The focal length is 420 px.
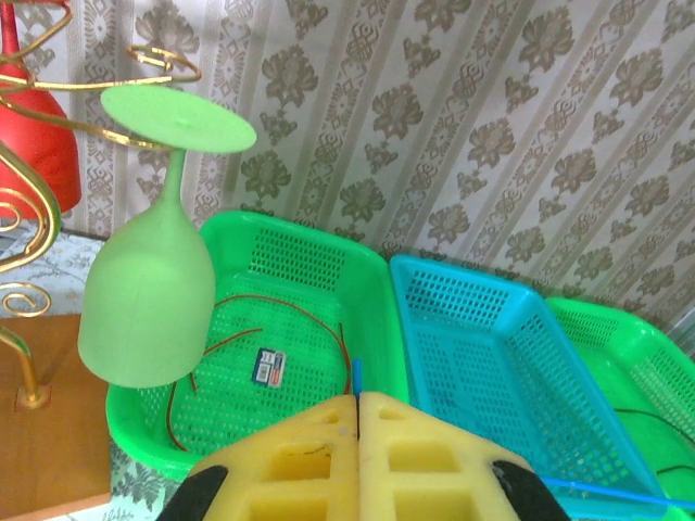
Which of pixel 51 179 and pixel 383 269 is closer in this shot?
pixel 51 179

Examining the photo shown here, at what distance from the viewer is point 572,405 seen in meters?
0.54

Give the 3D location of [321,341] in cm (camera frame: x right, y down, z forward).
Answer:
(-4.0, 11.0, 58.1)

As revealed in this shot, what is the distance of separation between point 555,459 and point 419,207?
0.38 m

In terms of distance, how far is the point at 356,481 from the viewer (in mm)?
60

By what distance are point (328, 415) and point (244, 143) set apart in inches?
6.66

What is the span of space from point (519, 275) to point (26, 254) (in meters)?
0.67

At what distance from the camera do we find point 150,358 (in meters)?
0.26

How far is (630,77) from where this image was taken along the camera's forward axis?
539mm

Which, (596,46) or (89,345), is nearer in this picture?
(89,345)

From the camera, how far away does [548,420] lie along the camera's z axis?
0.56 meters

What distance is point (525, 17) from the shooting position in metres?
0.49

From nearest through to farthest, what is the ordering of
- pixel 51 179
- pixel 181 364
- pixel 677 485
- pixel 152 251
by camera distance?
1. pixel 152 251
2. pixel 181 364
3. pixel 51 179
4. pixel 677 485

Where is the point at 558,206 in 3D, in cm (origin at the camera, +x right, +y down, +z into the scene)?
(31.9, -8.4, 64.8)

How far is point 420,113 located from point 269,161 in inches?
8.25

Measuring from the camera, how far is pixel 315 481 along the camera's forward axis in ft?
0.20

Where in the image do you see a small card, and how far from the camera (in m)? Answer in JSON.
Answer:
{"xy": [267, 366], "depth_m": 0.516}

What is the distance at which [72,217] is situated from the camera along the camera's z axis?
0.60m
